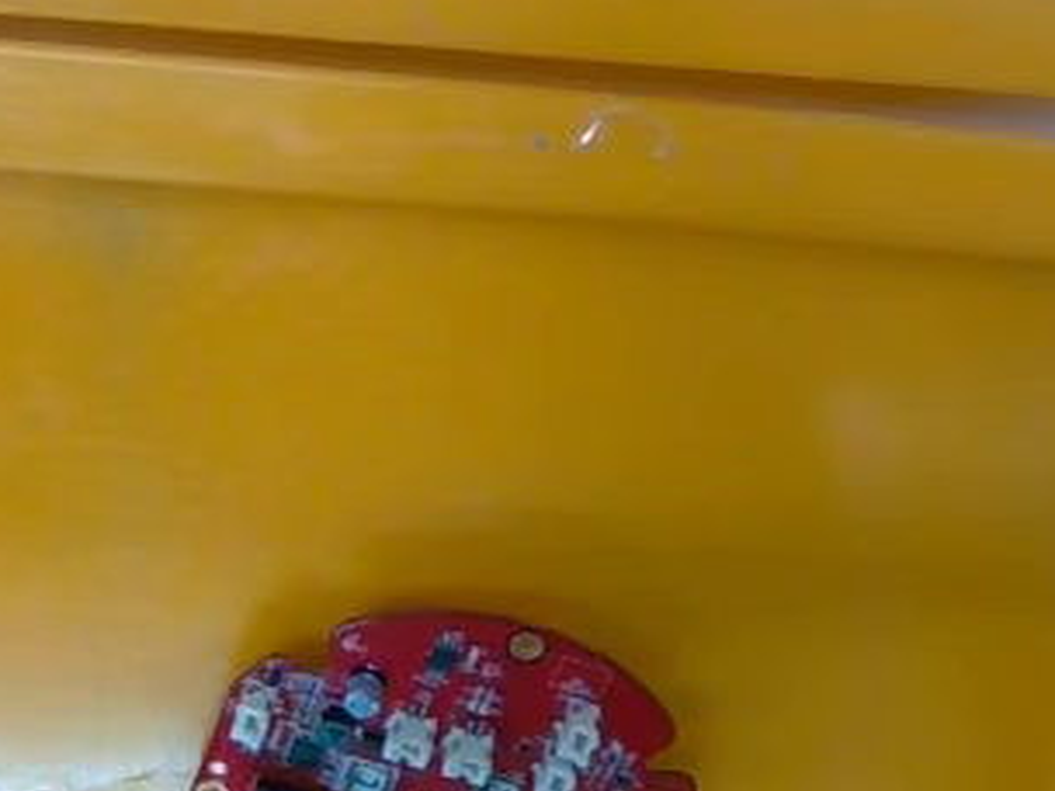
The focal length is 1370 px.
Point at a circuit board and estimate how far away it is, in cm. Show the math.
Pixel: (432, 771)
Edges: (196, 789), (692, 789)
Apparent span = 692 - 196 = 496 px
Actual span: about 9.2 cm
Depth = focal length * actual span / apparent span = 1370 * 9.2 / 496 = 25.4 cm
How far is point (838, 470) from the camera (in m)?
0.243
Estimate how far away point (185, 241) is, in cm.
22.3
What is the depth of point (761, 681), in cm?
25.8
